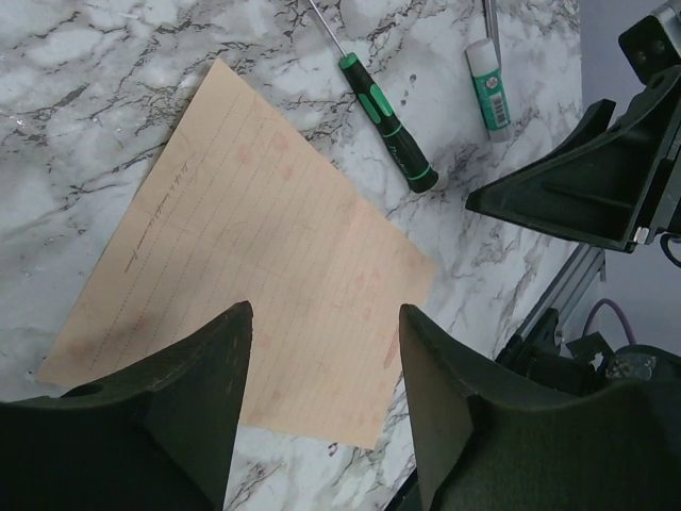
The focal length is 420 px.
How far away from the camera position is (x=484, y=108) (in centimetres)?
34.1

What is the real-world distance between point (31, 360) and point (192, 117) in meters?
0.11

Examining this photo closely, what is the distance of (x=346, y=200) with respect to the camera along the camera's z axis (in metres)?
0.24

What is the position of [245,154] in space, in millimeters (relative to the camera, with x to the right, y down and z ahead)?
(-46, -49, 193)

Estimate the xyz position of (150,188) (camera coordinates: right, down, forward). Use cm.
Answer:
(-7.6, -2.8, 16.4)

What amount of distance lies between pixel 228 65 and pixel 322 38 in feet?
0.20

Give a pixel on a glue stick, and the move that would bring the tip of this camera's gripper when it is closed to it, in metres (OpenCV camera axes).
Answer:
(487,86), offset (0.120, -0.156, 0.178)

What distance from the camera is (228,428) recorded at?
0.382 ft

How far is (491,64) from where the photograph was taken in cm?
31.8

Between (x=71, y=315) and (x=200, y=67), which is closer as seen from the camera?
(x=71, y=315)

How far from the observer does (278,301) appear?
21.4cm

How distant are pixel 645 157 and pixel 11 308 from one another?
30.2cm

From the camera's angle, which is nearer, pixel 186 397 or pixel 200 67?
pixel 186 397

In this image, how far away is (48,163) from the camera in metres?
0.14

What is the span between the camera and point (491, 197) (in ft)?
0.82

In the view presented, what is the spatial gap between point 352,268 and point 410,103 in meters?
0.12

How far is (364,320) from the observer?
10.42 inches

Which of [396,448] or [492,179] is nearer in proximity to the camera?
[396,448]
